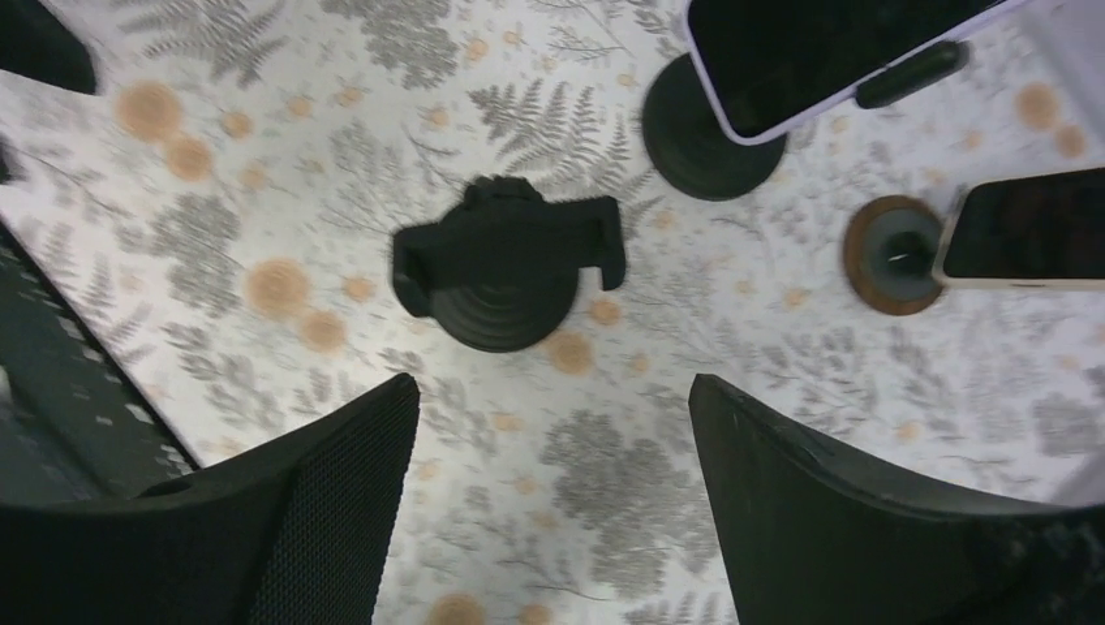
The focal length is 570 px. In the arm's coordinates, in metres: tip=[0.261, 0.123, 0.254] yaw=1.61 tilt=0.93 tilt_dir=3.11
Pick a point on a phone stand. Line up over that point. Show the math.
Phone stand: pixel (891, 237)
Spot straight below the gripper: (526, 364)
Offset right in the picture ≈ 0.280 m
Offset up in the picture ≈ 0.093 m
Picture right, in the arm's axes = (cos(yaw), sin(yaw)) = (cos(1.61), sin(1.61)) = (-0.039, 0.999)
Picture up, in the arm's axes = (-sin(yaw), cos(yaw)) = (-0.999, -0.039)
Move = offset right × picture right + offset up × picture up = 0.280 × (-0.039, 0.999) + 0.093 × (-0.999, -0.039) = (-0.104, 0.276) m
Goal = tip + move = (0.261, 0.123) + (-0.104, 0.276) = (0.157, 0.399) m
Distance to move = √((-0.104)² + 0.276²) = 0.295 m
Lined up to begin with (within 0.02 m)? 0.295 ≥ 0.02, so no
